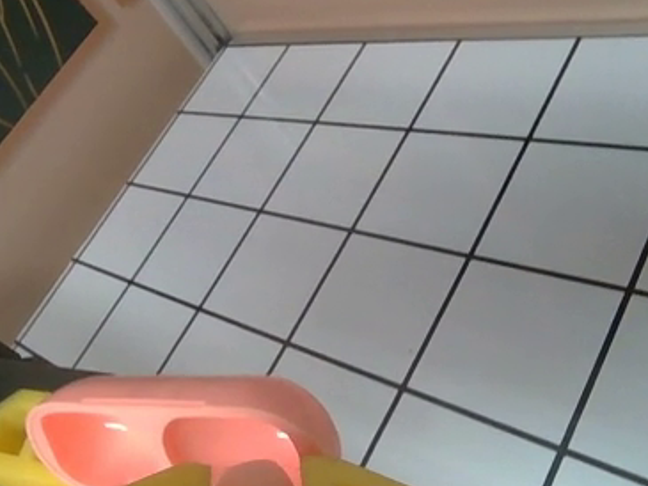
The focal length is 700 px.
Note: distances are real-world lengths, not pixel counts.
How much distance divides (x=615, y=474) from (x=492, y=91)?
0.986 feet

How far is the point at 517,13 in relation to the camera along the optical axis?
591 millimetres

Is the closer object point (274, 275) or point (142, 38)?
point (274, 275)

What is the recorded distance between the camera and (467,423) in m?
0.413

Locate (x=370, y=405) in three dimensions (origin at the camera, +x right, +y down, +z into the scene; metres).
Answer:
(0.028, 0.102, 0.448)

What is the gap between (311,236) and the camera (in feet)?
1.831

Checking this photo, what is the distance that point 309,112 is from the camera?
651mm

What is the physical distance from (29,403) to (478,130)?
1.477 ft

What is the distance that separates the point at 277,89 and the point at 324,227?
0.671ft

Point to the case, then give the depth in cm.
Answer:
(180, 430), 10.8 cm

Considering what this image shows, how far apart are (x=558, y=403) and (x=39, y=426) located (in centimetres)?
33.4

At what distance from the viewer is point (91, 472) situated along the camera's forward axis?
0.403 feet

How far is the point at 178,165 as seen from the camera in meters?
0.707

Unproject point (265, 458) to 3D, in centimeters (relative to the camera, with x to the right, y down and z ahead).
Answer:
(-0.9, 3.2, 10.4)

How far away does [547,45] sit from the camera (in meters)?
0.557

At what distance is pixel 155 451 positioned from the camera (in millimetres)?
113

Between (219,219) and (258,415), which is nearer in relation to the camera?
(258,415)
